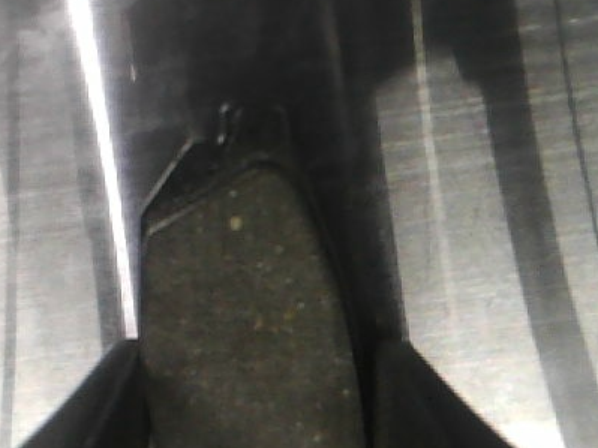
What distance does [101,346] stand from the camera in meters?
0.125

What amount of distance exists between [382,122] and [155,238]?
1.60 inches

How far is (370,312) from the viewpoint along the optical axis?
4.99 inches

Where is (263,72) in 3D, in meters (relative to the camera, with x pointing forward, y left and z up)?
(0.116, 0.006, 0.024)

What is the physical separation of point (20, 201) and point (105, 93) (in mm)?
23

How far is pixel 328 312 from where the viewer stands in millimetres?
114

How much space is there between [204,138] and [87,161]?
0.063 feet

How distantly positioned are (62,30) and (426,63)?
57mm

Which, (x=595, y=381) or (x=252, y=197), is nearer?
(x=252, y=197)

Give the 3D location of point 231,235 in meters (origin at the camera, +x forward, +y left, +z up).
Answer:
(0.110, 0.010, -0.002)

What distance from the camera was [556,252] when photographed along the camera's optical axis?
0.411 feet

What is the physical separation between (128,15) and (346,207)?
0.046 metres

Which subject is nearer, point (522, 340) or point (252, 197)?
point (252, 197)

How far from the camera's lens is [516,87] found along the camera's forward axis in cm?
11.9

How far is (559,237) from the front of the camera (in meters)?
0.125

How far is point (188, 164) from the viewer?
115 millimetres

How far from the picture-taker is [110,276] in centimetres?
12.2

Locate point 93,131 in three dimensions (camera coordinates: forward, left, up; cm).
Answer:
(11.7, 3.3, 1.5)

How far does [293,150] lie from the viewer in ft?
0.377

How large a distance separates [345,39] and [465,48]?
19mm
